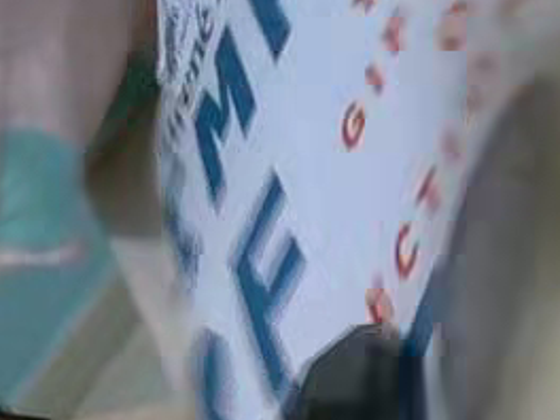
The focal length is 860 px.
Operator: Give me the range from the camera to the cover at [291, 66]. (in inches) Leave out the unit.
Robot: 6.3
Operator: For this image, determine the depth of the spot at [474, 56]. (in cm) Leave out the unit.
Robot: 9.9
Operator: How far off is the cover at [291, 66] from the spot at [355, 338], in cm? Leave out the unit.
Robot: 8.0
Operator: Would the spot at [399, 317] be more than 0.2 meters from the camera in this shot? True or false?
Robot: false
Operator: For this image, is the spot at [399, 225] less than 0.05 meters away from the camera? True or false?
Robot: false
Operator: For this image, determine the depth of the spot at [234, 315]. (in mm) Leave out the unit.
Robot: 184
